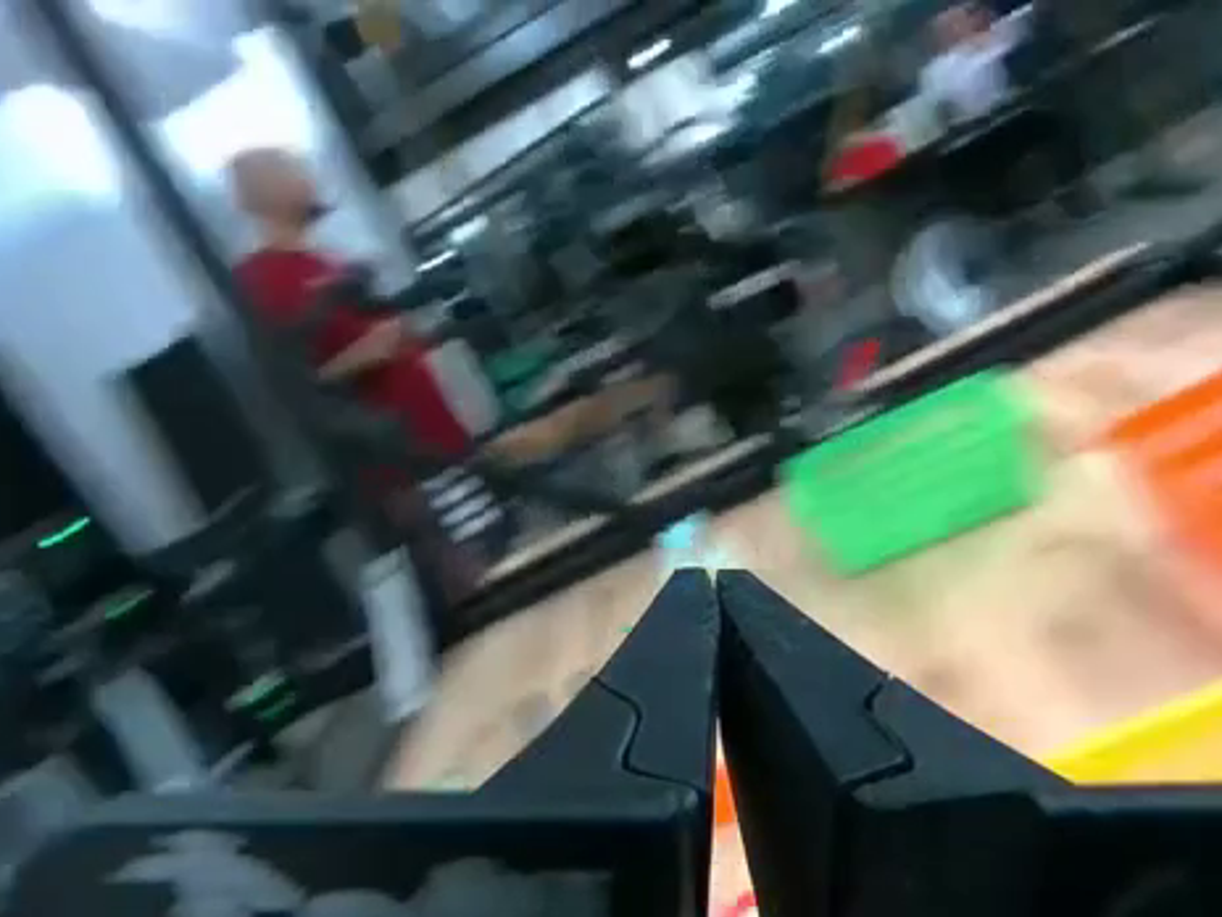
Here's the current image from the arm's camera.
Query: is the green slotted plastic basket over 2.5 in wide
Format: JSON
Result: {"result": true}
